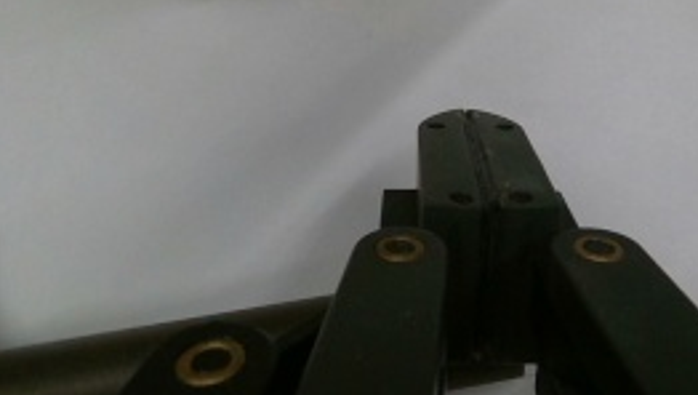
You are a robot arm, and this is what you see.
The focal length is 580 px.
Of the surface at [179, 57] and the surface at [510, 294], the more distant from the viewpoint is the surface at [179, 57].
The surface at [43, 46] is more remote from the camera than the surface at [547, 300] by 7.0cm.
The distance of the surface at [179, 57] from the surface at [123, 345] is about 7.2cm.
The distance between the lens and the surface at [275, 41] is 13.8cm.
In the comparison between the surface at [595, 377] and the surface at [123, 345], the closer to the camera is the surface at [595, 377].
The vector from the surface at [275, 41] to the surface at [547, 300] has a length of 9.3cm.
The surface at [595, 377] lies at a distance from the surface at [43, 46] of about 13.9cm.
